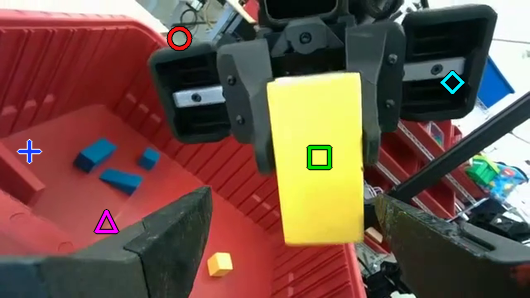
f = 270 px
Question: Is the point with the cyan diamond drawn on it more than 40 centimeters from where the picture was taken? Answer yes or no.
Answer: No.

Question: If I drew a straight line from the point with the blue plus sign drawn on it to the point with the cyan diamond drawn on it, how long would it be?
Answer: 52.8 centimeters.

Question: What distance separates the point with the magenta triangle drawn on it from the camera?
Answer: 41.3 centimeters.

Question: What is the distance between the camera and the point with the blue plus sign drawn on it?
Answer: 39.8 centimeters.

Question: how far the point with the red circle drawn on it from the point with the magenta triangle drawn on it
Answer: 350.6 centimeters.

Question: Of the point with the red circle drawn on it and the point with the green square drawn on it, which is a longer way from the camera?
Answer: The point with the red circle drawn on it.

